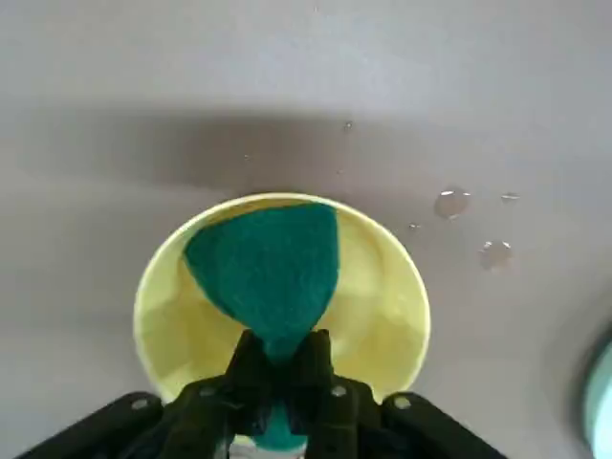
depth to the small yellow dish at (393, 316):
18cm
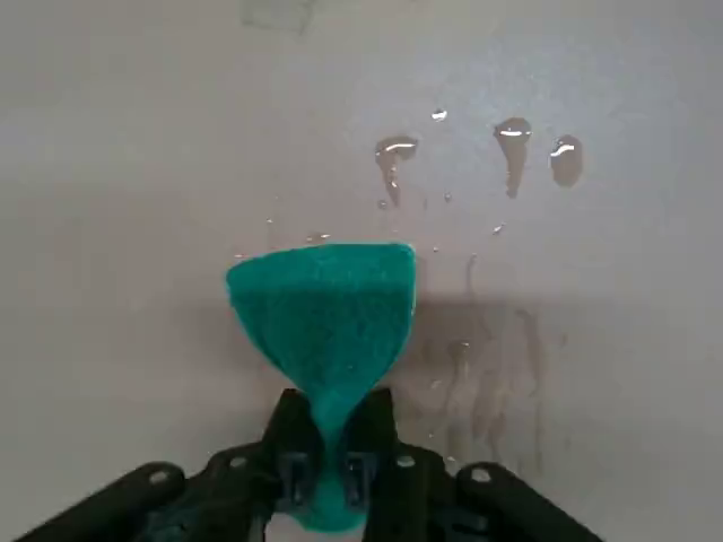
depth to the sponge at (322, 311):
13cm
